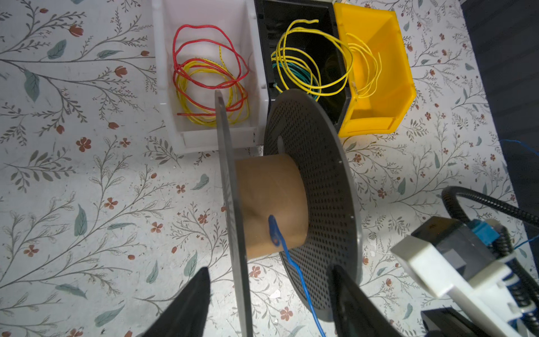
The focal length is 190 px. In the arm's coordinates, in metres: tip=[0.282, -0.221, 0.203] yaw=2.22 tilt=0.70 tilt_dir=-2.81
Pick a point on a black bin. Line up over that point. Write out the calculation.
Black bin: at (278, 13)
Where the gripper would land: (234, 232)
Gap right in the picture ~ 0.045 m
Gap up in the picture ~ 0.283 m
Picture right, in the arm's axes = (cos(yaw), sin(yaw)) = (cos(2.22), sin(2.22)) = (-0.605, 0.797)
Picture up, in the arm's axes = (-sin(yaw), cos(yaw)) = (-0.797, -0.605)
Move = gap right * picture right + gap up * picture up = 0.045 * (-0.605, 0.797) + 0.283 * (-0.797, -0.605) = (-0.253, -0.135) m
Goal = tip + move = (0.282, -0.221) + (-0.253, -0.135) = (0.029, -0.356) m
Length of the move = sqrt((-0.253)**2 + (-0.135)**2) = 0.287 m
Lined up before the move (within 0.02 m)? 0.287 >= 0.02, so no
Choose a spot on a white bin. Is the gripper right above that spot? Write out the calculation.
White bin: at (231, 14)
Where the gripper would land: (234, 232)
Gap right in the picture ~ -0.019 m
Gap up in the picture ~ 0.273 m
Picture right, in the arm's axes = (cos(yaw), sin(yaw)) = (cos(2.22), sin(2.22)) = (-0.605, 0.797)
Picture up, in the arm's axes = (-sin(yaw), cos(yaw)) = (-0.797, -0.605)
Move = gap right * picture right + gap up * picture up = -0.019 * (-0.605, 0.797) + 0.273 * (-0.797, -0.605) = (-0.206, -0.180) m
Goal = tip + move = (0.282, -0.221) + (-0.206, -0.180) = (0.076, -0.401) m
Length of the move = sqrt((-0.206)**2 + (-0.180)**2) = 0.274 m
Lined up (within 0.02 m)? 0.274 >= 0.02, so no
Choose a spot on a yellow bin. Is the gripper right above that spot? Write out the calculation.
Yellow bin: at (390, 101)
Where the gripper would land: (234, 232)
Gap right in the picture ~ 0.261 m
Gap up in the picture ~ 0.203 m
Picture right, in the arm's axes = (cos(yaw), sin(yaw)) = (cos(2.22), sin(2.22)) = (-0.605, 0.797)
Picture up, in the arm's axes = (-sin(yaw), cos(yaw)) = (-0.797, -0.605)
Move = gap right * picture right + gap up * picture up = 0.261 * (-0.605, 0.797) + 0.203 * (-0.797, -0.605) = (-0.320, 0.085) m
Goal = tip + move = (0.282, -0.221) + (-0.320, 0.085) = (-0.038, -0.136) m
Length of the move = sqrt((-0.320)**2 + 0.085**2) = 0.331 m
Lined up (within 0.02 m)? 0.331 >= 0.02, so no
